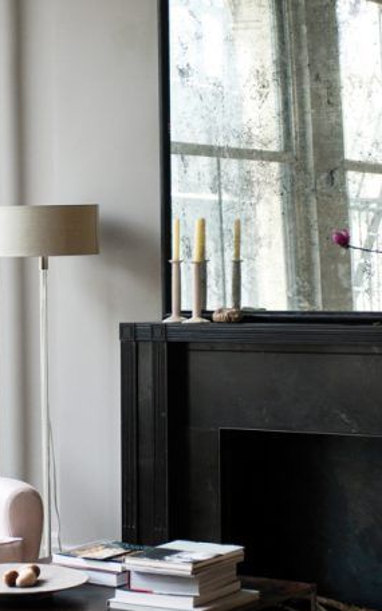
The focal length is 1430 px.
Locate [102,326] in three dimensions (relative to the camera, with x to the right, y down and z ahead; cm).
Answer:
(-35, 8, 560)

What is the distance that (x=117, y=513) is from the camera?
5.60 m

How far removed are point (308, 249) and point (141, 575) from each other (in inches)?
62.4

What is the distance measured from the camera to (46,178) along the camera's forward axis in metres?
5.80

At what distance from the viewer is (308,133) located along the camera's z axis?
5049 mm

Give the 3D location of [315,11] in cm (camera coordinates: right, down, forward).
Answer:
(44, -104, 502)

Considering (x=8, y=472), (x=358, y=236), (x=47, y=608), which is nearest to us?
(x=47, y=608)

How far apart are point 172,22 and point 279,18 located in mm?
459

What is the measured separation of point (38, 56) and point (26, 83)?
0.12 meters

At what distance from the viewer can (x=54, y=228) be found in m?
5.20

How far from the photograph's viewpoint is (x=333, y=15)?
499 centimetres

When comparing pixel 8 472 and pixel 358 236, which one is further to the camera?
pixel 8 472

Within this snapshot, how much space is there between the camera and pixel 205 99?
528cm

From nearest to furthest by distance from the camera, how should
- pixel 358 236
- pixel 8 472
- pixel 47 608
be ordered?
1. pixel 47 608
2. pixel 358 236
3. pixel 8 472

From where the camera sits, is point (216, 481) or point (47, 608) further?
point (216, 481)

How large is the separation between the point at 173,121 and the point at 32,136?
76 centimetres

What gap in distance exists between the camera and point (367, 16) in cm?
491

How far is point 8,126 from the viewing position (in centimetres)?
588

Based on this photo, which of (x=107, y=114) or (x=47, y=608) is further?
(x=107, y=114)

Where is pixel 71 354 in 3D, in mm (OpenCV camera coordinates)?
(-472, 193, 5680)

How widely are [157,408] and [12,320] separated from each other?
0.98 metres

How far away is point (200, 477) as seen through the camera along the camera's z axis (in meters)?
5.18

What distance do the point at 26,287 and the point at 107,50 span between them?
1050mm
